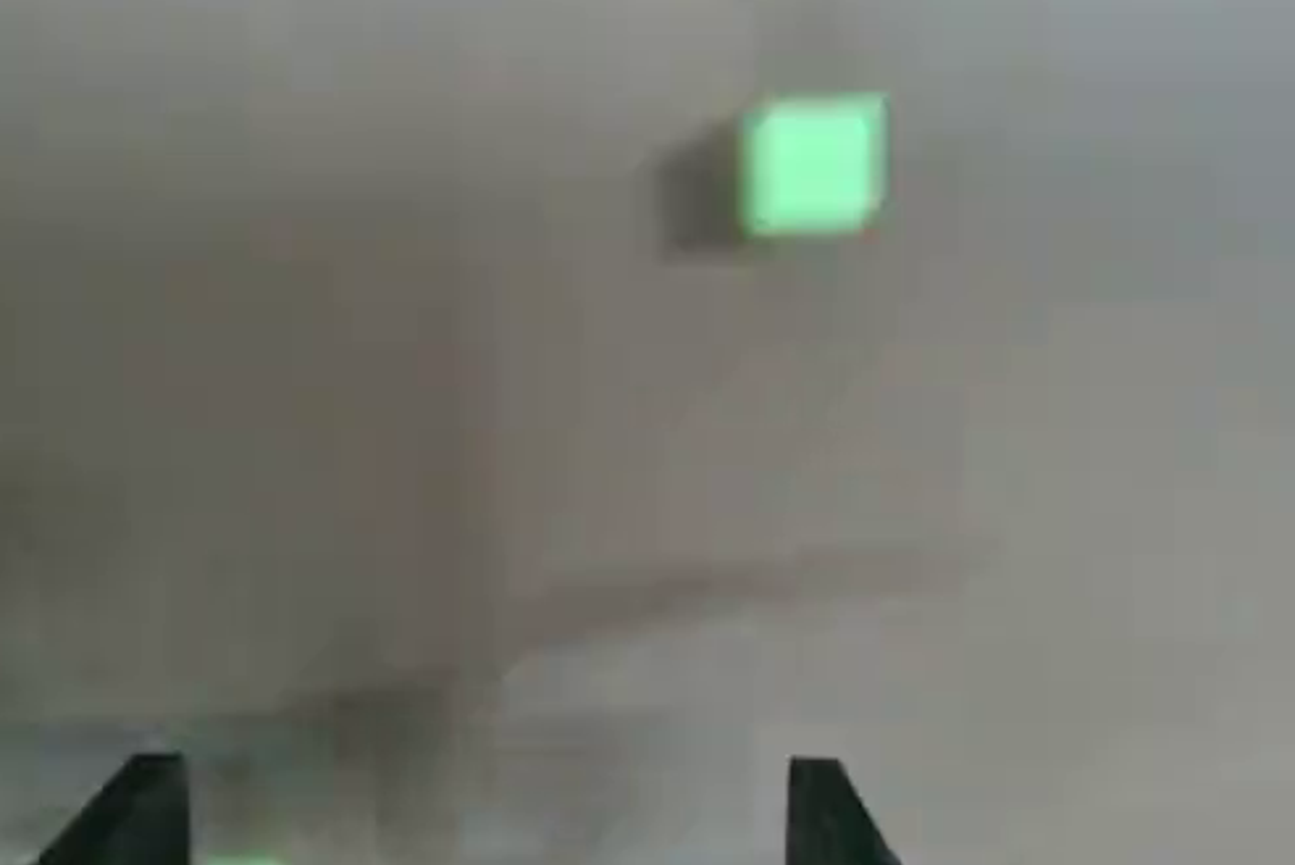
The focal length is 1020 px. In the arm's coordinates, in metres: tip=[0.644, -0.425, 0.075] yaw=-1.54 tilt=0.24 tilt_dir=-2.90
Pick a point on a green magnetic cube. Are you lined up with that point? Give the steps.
Green magnetic cube: at (815, 172)
Spot straight below the gripper: (498, 546)
Error right in the image ≈ 0.062 m
Error up in the image ≈ 0.082 m
Image right, in the arm's axes = (cos(yaw), sin(yaw)) = (cos(-1.54), sin(-1.54)) = (0.031, -1.000)
Image up, in the arm's axes = (-sin(yaw), cos(yaw)) = (1.000, 0.031)
Move = error right × image right + error up × image up = 0.062 × (0.031, -1.000) + 0.082 × (1.000, 0.031) = (0.084, -0.059) m
New position = tip + move = (0.644, -0.425) + (0.084, -0.059) = (0.728, -0.484) m
Length of the move = √(0.084² + (-0.059)²) = 0.103 m
Lined up (within 0.02 m)? 0.103 ≥ 0.02, so no
